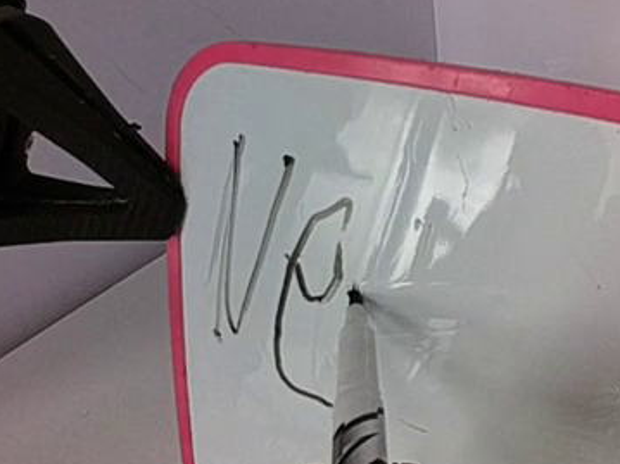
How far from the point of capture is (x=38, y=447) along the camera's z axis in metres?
0.39

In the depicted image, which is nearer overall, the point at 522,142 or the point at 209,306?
the point at 522,142

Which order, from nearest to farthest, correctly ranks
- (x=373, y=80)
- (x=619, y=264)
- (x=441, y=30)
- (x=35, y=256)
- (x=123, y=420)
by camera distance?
(x=619, y=264), (x=373, y=80), (x=123, y=420), (x=35, y=256), (x=441, y=30)

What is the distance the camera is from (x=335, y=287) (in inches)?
5.94

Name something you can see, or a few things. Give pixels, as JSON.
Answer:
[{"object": "clear-barrelled black marker", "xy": [358, 402]}]

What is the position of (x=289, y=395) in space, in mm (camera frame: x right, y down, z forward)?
(-7, 49, 172)

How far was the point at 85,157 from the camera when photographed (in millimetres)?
163

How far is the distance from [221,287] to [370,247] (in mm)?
55

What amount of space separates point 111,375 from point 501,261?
38.2cm

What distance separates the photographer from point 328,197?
144mm

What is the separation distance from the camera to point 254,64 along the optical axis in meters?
0.15

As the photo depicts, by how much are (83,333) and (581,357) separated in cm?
43.9

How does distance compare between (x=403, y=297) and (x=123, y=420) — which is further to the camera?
(x=123, y=420)

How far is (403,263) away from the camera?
0.14 m

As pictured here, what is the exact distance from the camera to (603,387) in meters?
0.11

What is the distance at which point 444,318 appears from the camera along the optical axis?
133mm

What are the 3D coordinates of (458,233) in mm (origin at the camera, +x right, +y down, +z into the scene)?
(32, 1, 125)

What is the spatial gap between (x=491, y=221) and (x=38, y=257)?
45.0 cm
